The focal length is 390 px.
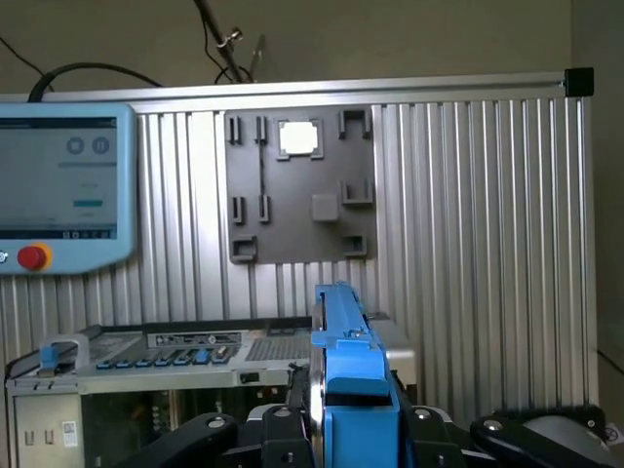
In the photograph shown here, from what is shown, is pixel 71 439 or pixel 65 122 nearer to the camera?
pixel 71 439

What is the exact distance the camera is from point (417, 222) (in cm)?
55.2

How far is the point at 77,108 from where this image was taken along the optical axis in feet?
1.654

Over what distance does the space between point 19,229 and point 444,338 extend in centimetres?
60.8

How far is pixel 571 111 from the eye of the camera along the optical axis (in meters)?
0.549

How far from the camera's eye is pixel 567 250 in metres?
0.553

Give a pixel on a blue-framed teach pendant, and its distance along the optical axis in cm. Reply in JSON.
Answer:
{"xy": [58, 185], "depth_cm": 51.0}

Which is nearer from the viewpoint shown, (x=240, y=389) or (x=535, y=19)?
(x=240, y=389)

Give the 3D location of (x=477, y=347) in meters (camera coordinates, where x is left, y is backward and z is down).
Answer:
(-0.243, -0.559, 0.160)

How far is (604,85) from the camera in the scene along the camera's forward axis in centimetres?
125.6

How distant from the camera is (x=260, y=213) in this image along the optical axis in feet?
1.714

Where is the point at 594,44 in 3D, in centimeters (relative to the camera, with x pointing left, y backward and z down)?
(-97.0, -130.2, -66.6)

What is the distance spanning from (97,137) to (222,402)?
15.13 inches

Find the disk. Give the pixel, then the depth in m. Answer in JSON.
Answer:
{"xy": [352, 380], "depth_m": 0.100}

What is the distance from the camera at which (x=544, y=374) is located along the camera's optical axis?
55.9 cm

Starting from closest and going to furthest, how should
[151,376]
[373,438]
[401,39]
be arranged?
[373,438] < [151,376] < [401,39]

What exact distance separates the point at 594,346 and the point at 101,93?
801 millimetres

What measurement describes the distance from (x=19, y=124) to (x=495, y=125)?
66.0 centimetres

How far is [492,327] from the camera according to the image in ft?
1.823
